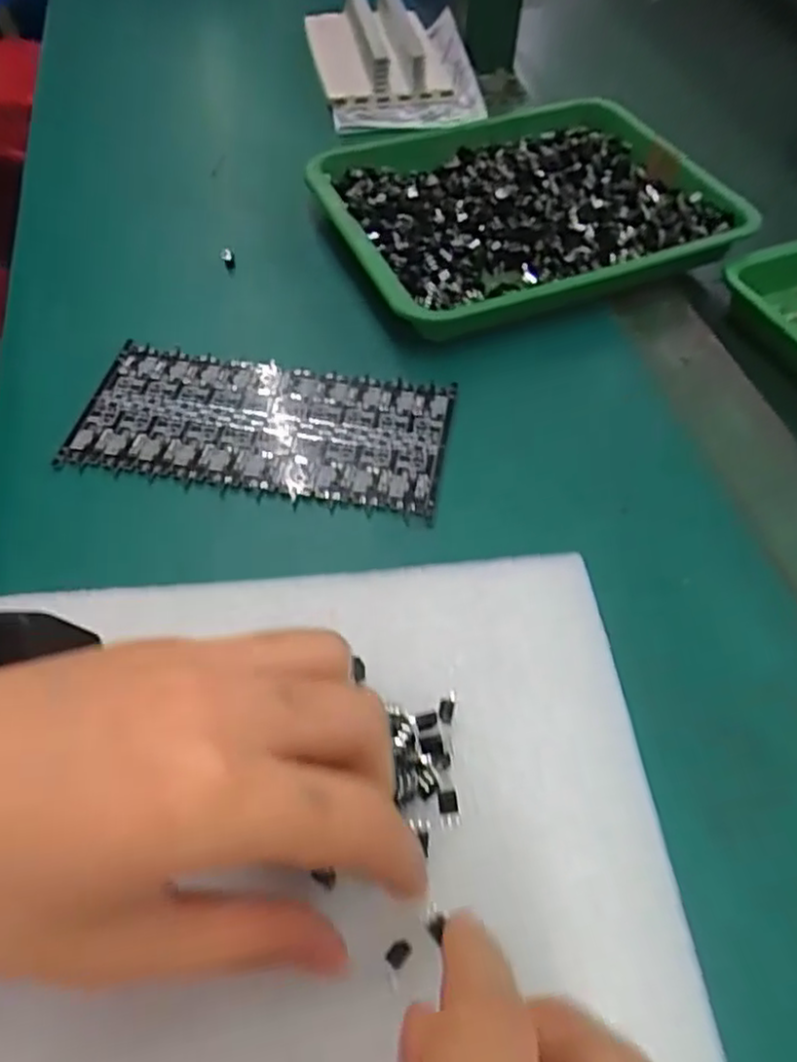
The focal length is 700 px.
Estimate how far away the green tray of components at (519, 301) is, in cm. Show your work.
Opposite edges: (306, 168), (759, 225)
Physical span ≈ 26.3 cm
Span in the image = √((759 − 306)² + (225 − 168)²) = 457 px
Distance from the camera = focal length × physical span ÷ span in the image = 700 × 26.3 ÷ 457 = 40.3 cm
